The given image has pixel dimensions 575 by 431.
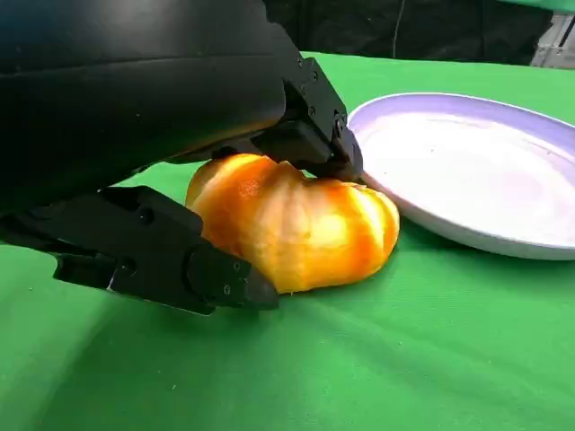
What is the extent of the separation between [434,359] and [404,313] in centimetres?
2.3

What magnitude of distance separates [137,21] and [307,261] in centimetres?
9.9

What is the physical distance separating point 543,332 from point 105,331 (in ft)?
0.614

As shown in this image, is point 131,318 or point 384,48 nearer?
point 131,318

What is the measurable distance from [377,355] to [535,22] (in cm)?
103.3

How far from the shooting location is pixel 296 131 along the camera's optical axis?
118 millimetres

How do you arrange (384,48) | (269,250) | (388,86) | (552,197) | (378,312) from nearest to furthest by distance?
(269,250) < (378,312) < (552,197) < (388,86) < (384,48)

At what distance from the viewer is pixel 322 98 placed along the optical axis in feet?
0.414

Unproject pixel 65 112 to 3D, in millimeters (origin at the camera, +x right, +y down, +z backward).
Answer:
(-35, -16, -54)

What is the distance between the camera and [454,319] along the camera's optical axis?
15.7cm

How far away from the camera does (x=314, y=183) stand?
0.495 ft

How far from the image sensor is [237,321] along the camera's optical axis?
150 mm

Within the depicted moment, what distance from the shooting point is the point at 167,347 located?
0.456 ft

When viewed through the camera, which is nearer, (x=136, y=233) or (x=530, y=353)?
(x=136, y=233)

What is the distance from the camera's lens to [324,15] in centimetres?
83.9

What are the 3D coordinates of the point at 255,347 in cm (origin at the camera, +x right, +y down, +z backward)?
(-1.5, 5.2, -14.1)

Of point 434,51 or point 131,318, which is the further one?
point 434,51

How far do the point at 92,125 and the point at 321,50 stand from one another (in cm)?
92.9

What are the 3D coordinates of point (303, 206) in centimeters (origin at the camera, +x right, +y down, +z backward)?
(0.4, -0.4, -14.2)

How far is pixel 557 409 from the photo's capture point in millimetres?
129

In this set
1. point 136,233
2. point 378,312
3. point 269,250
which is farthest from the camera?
point 378,312

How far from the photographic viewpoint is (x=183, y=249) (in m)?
0.098
